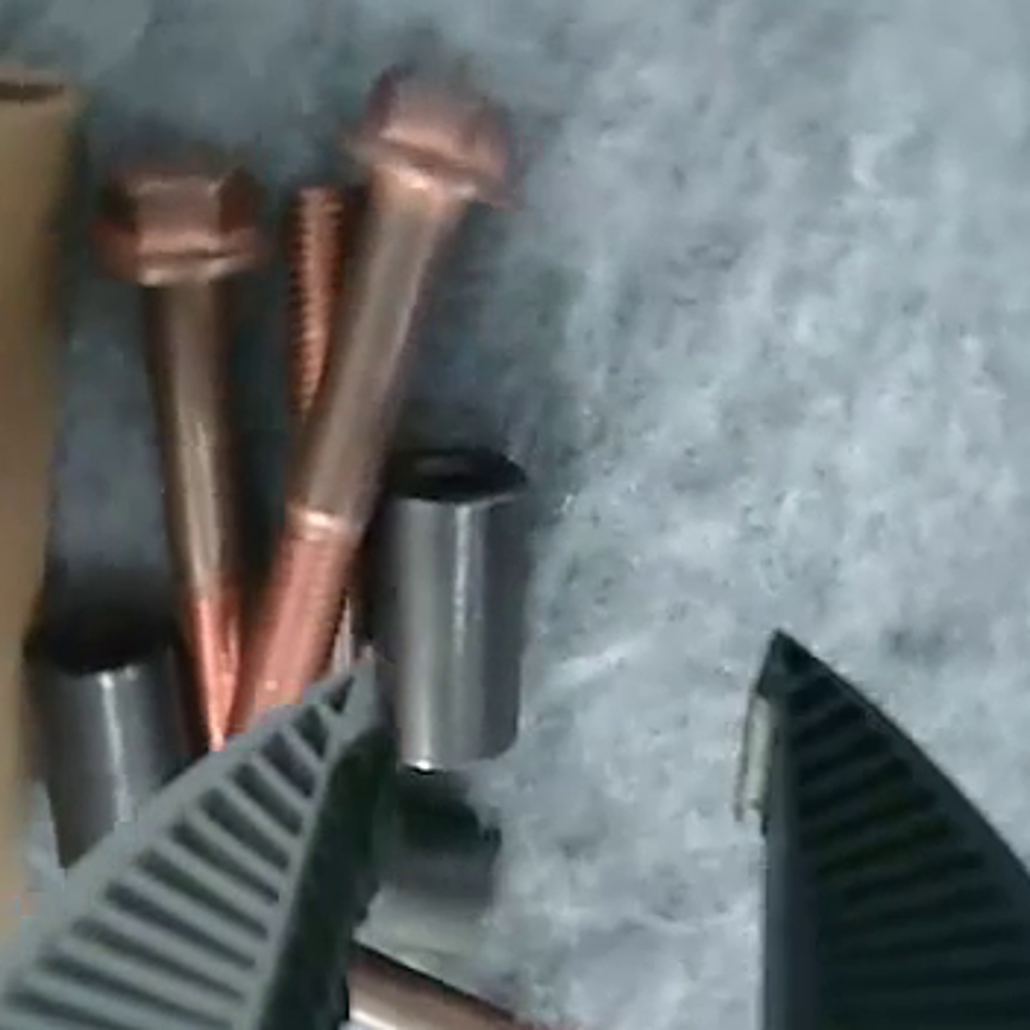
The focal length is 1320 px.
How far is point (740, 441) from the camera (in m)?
0.146
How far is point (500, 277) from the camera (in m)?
0.139
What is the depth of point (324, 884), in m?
0.102
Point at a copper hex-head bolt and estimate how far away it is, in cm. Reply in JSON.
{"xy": [174, 230], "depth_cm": 13.3}
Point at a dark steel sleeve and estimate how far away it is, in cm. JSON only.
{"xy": [450, 538], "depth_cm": 14.3}
